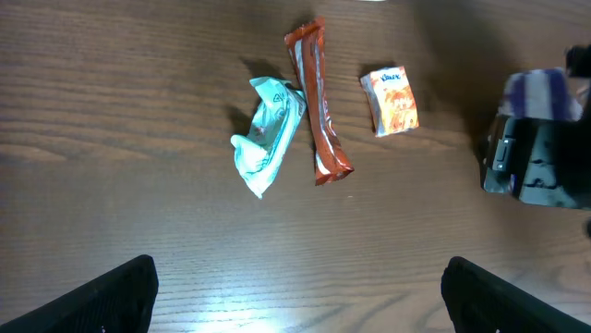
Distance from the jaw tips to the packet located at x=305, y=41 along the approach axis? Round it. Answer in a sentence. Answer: Projected onto the approach axis, the distance from the fingertips to the packet located at x=305, y=41 comes to 27 centimeters.
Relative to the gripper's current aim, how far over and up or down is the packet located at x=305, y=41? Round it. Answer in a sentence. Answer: Centering the claw on the packet located at x=305, y=41 means moving it 1 centimeter right and 5 centimeters up.
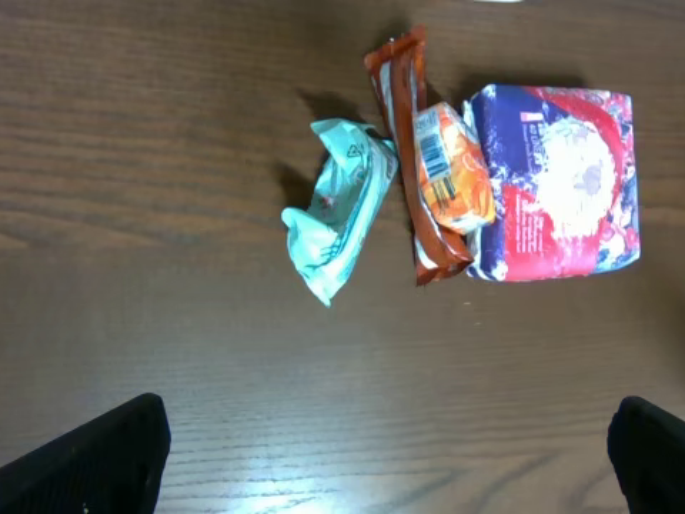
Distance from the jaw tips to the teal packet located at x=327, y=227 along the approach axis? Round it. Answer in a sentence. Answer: Projected onto the approach axis, the distance from the fingertips to the teal packet located at x=327, y=227 comes to 19 centimeters.
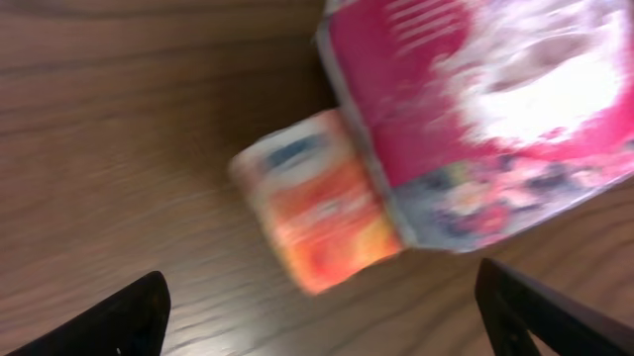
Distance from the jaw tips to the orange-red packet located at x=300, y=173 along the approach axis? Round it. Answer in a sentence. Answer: Projected onto the approach axis, the distance from the fingertips to the orange-red packet comes to 5 centimeters.
